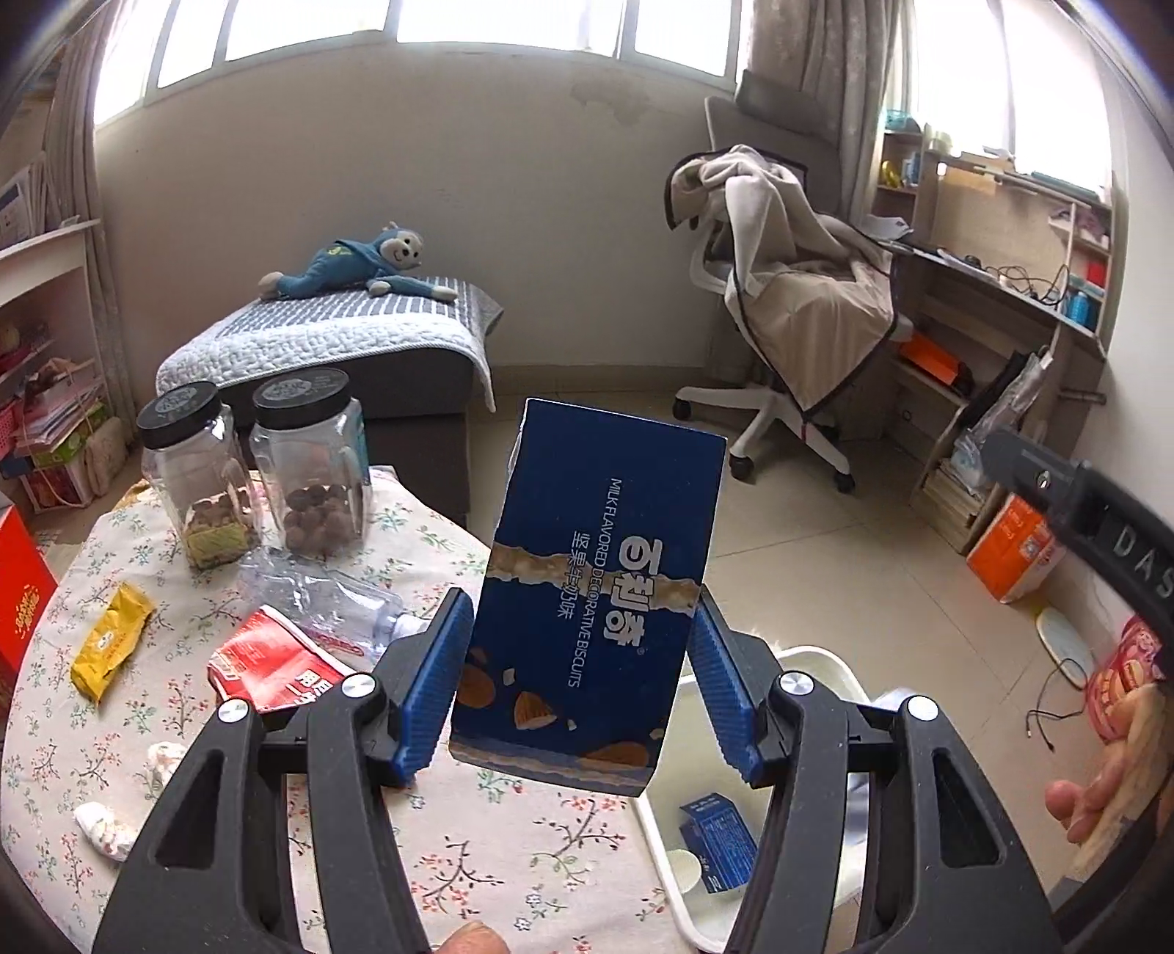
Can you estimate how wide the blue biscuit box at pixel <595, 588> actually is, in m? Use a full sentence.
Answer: The real width of the blue biscuit box at pixel <595, 588> is roughly 0.052 meters.
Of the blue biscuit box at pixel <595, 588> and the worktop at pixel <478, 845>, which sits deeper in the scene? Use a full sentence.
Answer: Of the blue biscuit box at pixel <595, 588> and the worktop at pixel <478, 845>, the one with the larger depth is the worktop.
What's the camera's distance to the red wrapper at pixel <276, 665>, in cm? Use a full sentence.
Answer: The red wrapper at pixel <276, 665> is at a depth of 24.6 centimeters.
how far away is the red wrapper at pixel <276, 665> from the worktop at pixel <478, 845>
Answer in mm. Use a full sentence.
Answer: In the real scene, the worktop at pixel <478, 845> and the red wrapper at pixel <276, 665> are separated by 180 millimeters, point to point.
